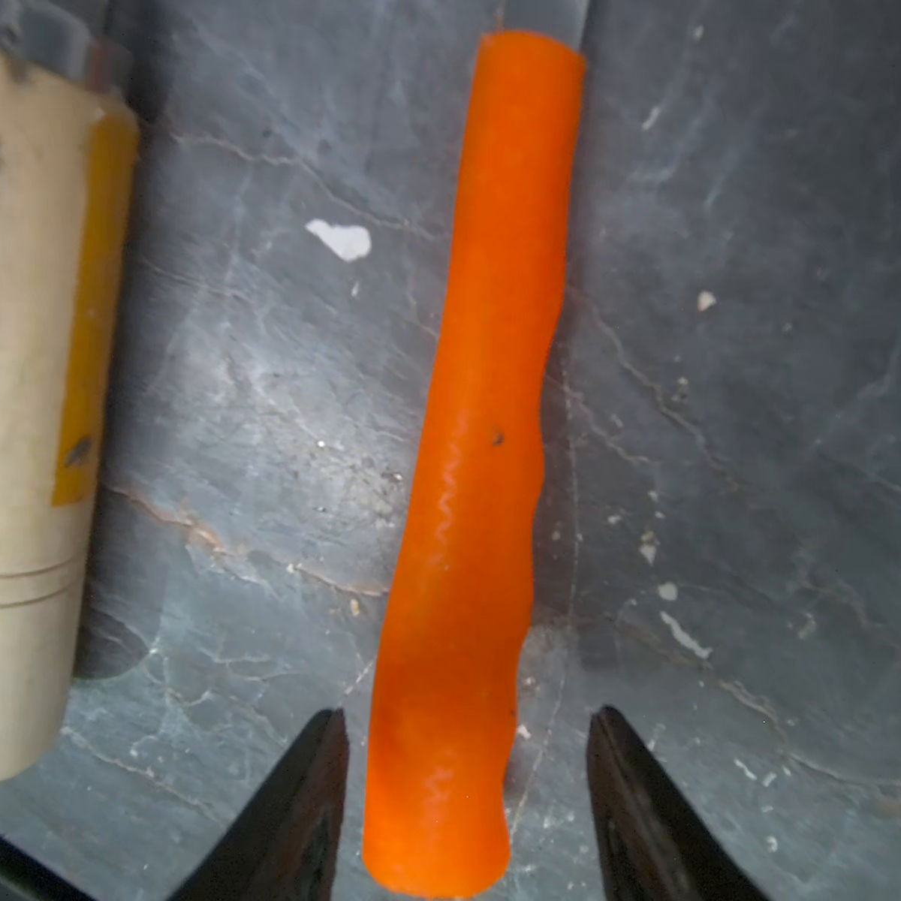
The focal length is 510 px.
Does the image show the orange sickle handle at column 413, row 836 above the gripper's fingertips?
no
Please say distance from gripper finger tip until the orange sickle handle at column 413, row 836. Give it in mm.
19mm
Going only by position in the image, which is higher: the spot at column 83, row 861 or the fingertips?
the fingertips
